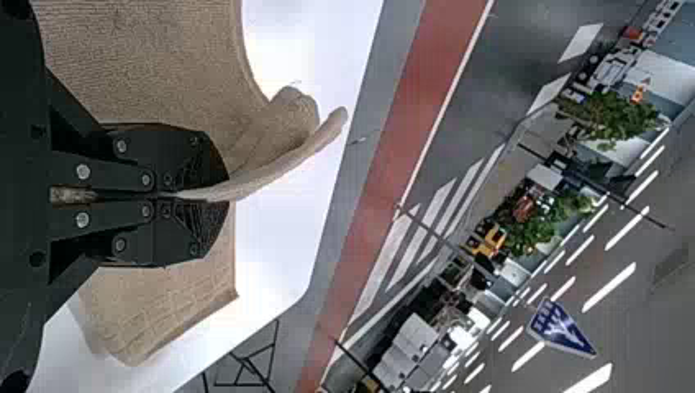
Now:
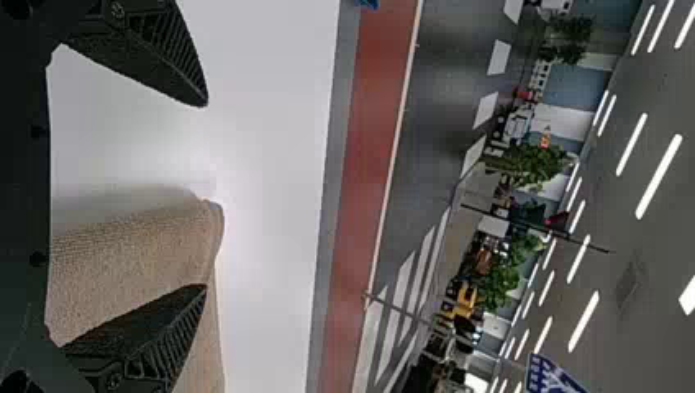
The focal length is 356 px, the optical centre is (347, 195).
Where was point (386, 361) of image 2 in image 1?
[400, 274]
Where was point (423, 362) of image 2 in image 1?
[435, 286]
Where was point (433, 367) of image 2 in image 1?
[443, 293]
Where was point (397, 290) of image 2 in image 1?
[429, 211]
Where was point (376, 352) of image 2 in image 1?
[393, 264]
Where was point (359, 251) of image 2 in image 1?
[401, 161]
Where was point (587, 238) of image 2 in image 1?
[646, 209]
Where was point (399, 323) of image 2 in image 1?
[421, 244]
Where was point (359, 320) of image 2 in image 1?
[385, 228]
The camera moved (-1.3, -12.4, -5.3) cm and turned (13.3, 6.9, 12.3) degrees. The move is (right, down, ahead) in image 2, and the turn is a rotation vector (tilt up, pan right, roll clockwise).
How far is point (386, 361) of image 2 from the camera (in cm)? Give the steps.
Same point in image 1: (400, 274)
Lens distortion: small
Without the rotation = (400, 274) rotated by (-13.3, -6.9, -12.3) degrees = (385, 355)
Disparity in y = 355 − 361 = -6 px, too small to triangulate
Depth ≈ 576.3 cm
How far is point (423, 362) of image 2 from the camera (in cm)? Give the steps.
Same point in image 1: (435, 286)
Lens distortion: small
Without the rotation = (435, 286) rotated by (-13.3, -6.9, -12.3) degrees = (424, 359)
Disparity in y = 359 − 362 = -3 px, too small to triangulate
Depth ≈ 898.2 cm
